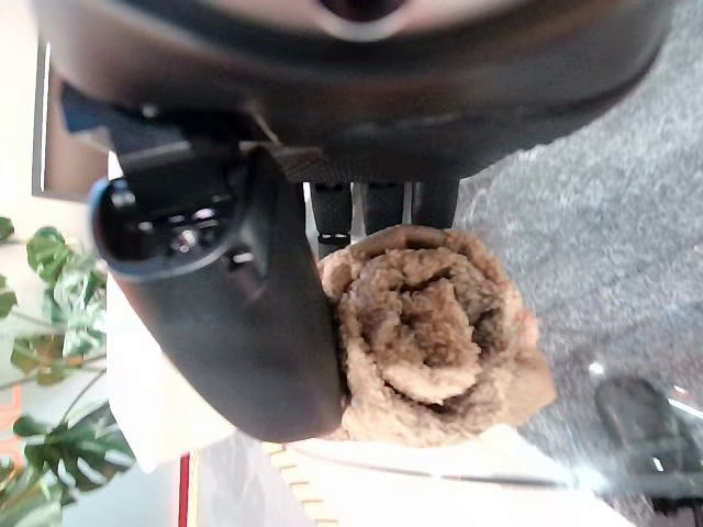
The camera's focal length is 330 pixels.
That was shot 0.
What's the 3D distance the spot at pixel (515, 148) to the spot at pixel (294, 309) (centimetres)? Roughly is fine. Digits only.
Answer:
5
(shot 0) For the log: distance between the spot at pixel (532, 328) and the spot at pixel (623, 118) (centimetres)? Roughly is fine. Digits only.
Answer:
48
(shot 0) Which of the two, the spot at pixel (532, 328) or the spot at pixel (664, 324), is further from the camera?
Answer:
spot at pixel (664, 324)
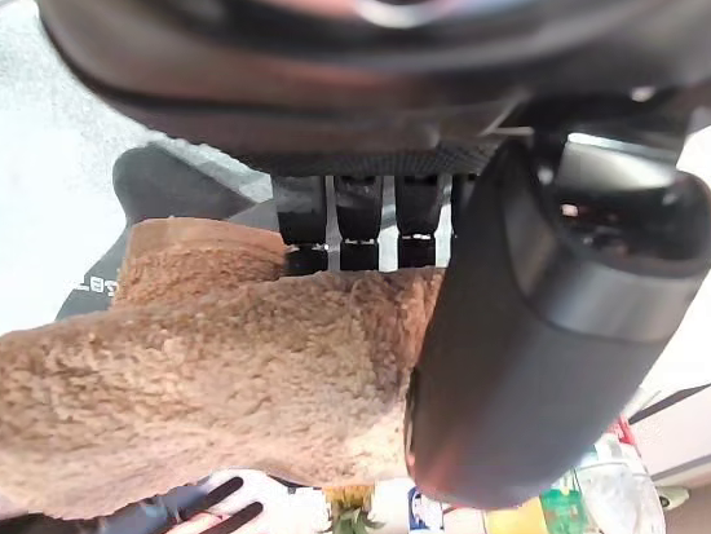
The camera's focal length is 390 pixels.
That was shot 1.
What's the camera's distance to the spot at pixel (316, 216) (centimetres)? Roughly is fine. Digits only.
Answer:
13
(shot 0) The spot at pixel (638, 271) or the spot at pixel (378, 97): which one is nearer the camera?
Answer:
spot at pixel (378, 97)
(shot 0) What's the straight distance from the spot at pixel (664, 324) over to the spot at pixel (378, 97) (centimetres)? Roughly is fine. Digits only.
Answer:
51
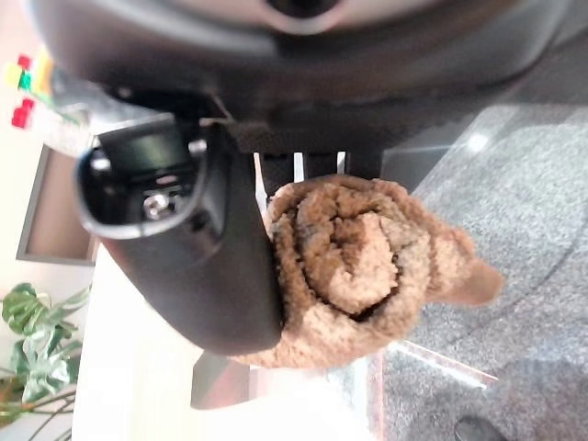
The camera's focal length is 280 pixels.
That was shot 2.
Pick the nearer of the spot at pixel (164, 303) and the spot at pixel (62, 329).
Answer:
spot at pixel (164, 303)
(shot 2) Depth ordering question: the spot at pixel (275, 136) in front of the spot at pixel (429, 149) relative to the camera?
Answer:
Yes
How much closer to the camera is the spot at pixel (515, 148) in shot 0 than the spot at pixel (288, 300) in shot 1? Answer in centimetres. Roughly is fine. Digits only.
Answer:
4
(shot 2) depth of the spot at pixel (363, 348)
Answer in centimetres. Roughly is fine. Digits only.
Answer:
8
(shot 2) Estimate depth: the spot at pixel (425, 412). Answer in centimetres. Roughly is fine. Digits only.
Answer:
49
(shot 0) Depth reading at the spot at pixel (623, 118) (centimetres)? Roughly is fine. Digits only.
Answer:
42
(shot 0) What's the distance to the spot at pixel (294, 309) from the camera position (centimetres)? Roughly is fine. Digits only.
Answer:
7
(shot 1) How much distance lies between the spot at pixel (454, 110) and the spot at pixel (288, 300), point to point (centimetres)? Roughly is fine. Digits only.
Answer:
7
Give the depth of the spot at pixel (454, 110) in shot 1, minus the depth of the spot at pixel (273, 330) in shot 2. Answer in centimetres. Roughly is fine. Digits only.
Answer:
-2
